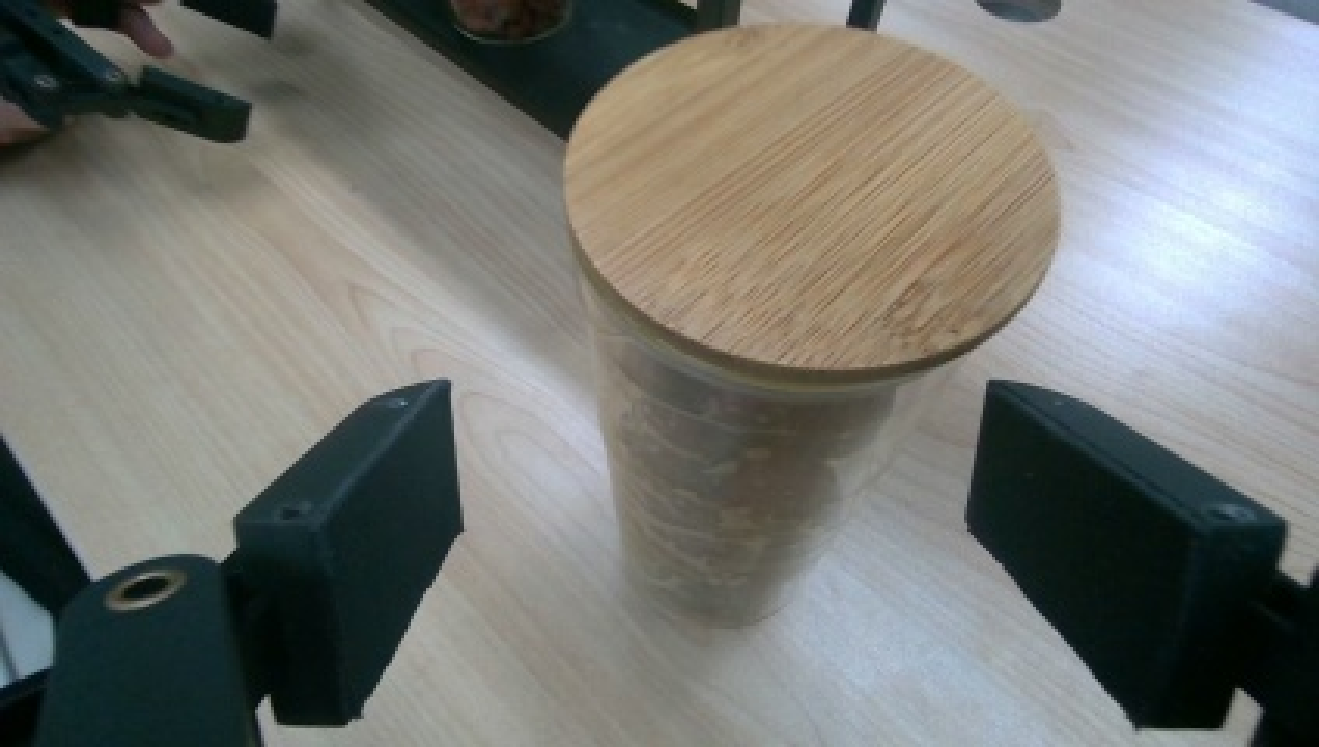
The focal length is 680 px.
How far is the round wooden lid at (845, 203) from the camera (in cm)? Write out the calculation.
Actual size: about 6.6 cm
Endpoints: (567, 203), (1056, 203)
Size in pixels = 1056 - 567 = 489 px
Distance = focal length * actual size / size in pixels = 680 * 6.6 / 489 = 9.2 cm
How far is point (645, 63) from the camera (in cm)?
10.7
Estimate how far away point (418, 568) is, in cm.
8.2
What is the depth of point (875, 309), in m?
0.08
